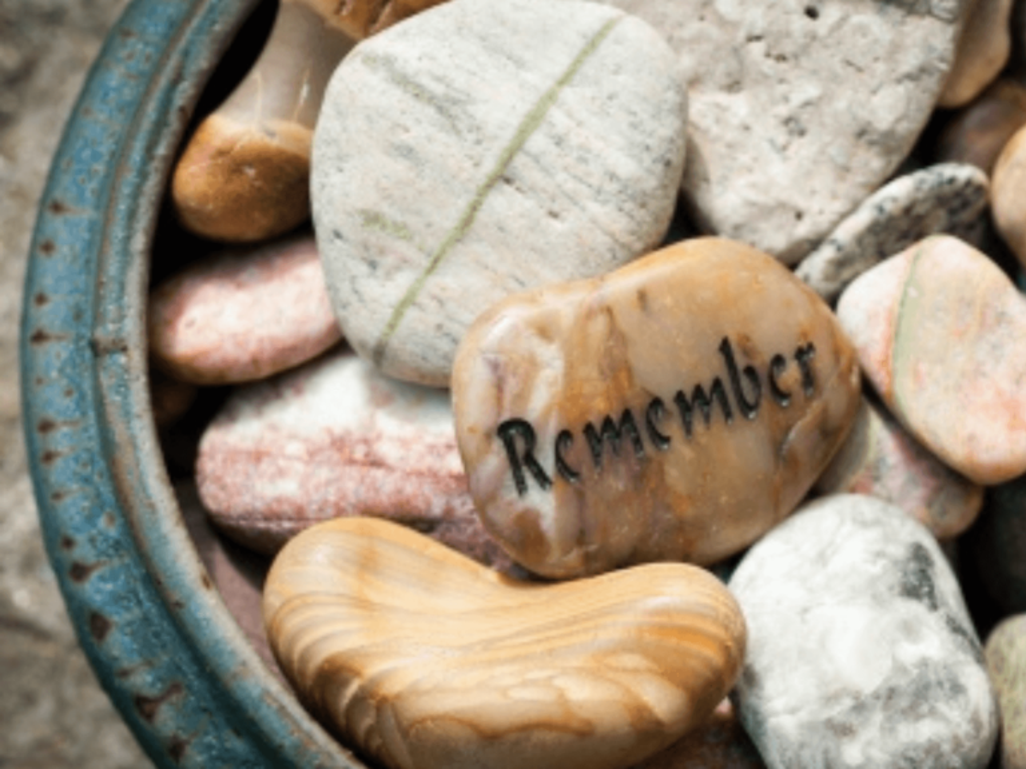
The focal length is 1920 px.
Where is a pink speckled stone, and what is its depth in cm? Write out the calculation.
Pixel: (242, 315)
Edge pixels: (148, 343), (326, 290)
Apparent size = √((326 − 148)² + (343 − 290)²) = 186 px
True size ≈ 2.9 cm
Depth = focal length × true size ÷ apparent size = 1920 × 2.9 ÷ 186 = 29.9 cm
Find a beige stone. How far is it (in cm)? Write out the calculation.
Pixel: (651, 407)
Edge pixels: (465, 465), (848, 347)
Apparent size = √((848 − 465)² + (465 − 347)²) = 401 px
True size ≈ 5.8 cm
Depth = focal length × true size ÷ apparent size = 1920 × 5.8 ÷ 401 = 27.8 cm
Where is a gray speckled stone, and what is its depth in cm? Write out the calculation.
Pixel: (861, 645)
Edge pixels: (790, 518), (929, 768)
Apparent size = √((929 − 790)² + (768 − 518)²) = 286 px
True size ≈ 4.1 cm
Depth = focal length × true size ÷ apparent size = 1920 × 4.1 ÷ 286 = 27.5 cm
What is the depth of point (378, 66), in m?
0.29
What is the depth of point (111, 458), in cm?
27.0
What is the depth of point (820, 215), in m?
0.30
